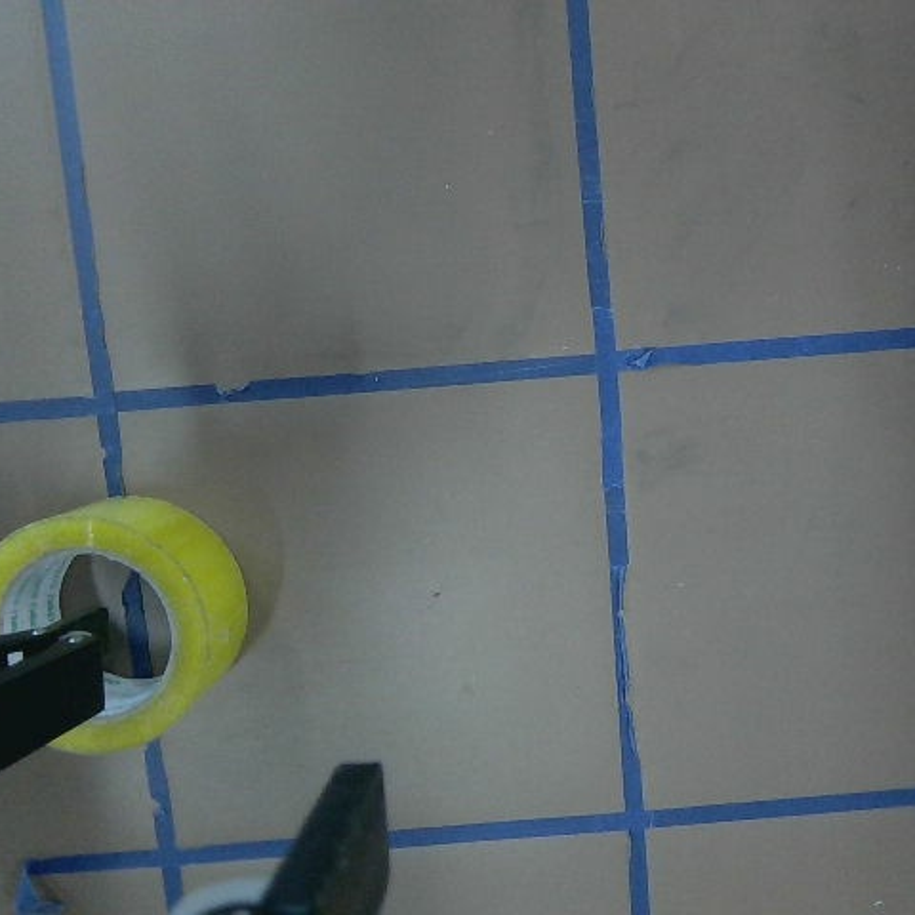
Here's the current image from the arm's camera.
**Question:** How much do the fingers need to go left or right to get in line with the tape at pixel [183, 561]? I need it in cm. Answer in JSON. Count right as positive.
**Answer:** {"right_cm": -19.3}

